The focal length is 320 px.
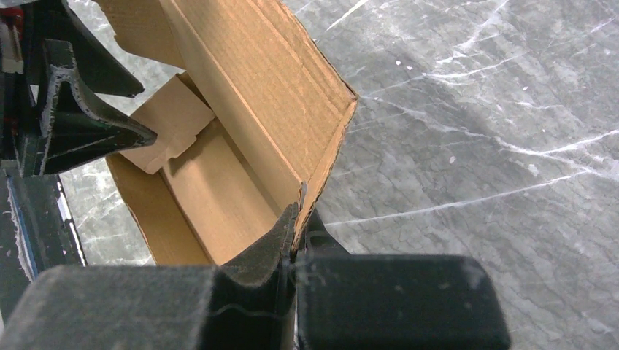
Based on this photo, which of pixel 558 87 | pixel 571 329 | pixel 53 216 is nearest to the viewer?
pixel 571 329

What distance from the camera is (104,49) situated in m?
0.223

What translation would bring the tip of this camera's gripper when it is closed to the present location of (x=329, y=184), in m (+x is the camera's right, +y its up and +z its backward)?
(0.018, 0.009, -0.117)

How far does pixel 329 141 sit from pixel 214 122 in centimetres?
21.8

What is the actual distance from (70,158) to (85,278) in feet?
0.754

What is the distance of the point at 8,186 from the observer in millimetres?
367

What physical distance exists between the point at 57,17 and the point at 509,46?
311 mm

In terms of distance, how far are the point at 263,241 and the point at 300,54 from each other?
2.57 inches

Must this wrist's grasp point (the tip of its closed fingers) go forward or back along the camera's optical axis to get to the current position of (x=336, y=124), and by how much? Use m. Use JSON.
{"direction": "back", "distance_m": 0.042}

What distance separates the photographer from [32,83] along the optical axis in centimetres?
16.1

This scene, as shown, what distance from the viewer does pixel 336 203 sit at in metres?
0.262

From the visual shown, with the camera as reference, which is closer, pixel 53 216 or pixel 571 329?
pixel 571 329

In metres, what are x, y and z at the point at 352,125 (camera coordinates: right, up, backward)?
(0.031, 0.041, -0.269)

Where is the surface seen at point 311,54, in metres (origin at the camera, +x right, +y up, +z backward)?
(-0.001, 0.040, -0.107)

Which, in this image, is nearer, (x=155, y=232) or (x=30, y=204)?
(x=155, y=232)

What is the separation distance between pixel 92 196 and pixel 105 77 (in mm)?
158

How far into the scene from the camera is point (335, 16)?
291 mm

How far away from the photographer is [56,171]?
21.1 centimetres

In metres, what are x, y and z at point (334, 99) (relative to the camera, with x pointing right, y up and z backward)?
(0.006, 0.024, -0.105)

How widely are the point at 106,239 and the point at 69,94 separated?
0.210 meters

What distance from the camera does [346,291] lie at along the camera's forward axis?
3.2 centimetres

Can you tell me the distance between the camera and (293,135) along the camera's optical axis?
13.1cm

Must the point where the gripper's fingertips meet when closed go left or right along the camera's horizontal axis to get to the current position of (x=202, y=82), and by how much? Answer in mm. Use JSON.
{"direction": "left", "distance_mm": 77}

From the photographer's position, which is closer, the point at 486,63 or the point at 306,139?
the point at 306,139

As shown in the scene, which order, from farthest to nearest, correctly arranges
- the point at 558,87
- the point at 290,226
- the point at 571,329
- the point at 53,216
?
the point at 53,216
the point at 558,87
the point at 571,329
the point at 290,226

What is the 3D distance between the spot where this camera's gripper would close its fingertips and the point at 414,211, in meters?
0.126

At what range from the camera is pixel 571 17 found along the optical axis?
0.236 m
